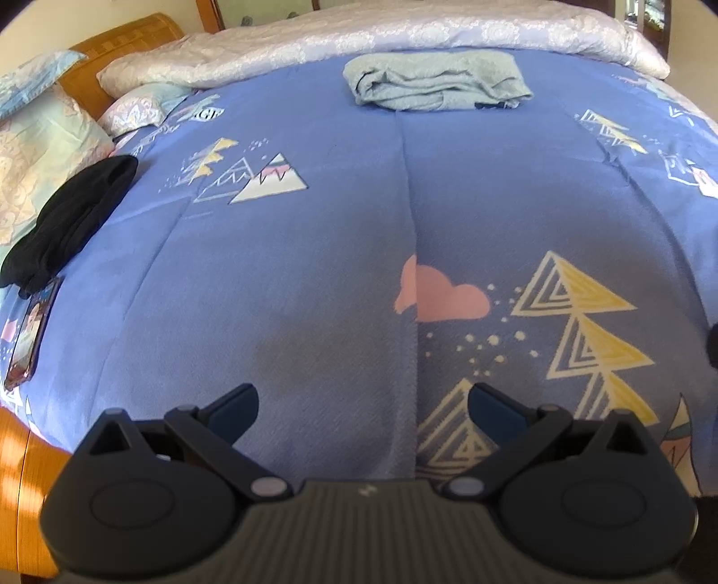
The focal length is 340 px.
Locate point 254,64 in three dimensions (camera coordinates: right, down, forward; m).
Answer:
(-0.304, -0.649, 0.679)

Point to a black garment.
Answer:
(67, 225)

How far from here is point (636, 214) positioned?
213 millimetres

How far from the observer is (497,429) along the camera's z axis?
0.344 ft

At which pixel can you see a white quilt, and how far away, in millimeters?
(404, 31), 597 millimeters

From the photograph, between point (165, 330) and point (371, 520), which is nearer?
point (371, 520)

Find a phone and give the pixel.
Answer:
(31, 332)

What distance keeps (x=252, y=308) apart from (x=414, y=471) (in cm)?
14.4

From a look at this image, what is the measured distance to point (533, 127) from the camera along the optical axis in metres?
0.320

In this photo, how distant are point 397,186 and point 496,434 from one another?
0.730 feet

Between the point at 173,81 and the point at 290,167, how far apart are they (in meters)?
0.821

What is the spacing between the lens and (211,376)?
7.22 inches

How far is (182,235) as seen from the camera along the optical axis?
288mm

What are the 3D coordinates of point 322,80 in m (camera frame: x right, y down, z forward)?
(-0.087, -0.436, 0.531)

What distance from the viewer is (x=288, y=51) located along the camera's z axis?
2.152 ft

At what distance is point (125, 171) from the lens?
0.399m

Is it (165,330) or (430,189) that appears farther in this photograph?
(430,189)

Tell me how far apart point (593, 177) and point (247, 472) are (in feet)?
1.140

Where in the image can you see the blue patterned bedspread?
(314, 251)

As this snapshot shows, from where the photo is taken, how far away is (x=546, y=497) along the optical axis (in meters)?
0.051

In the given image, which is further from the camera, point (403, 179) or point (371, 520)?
point (403, 179)
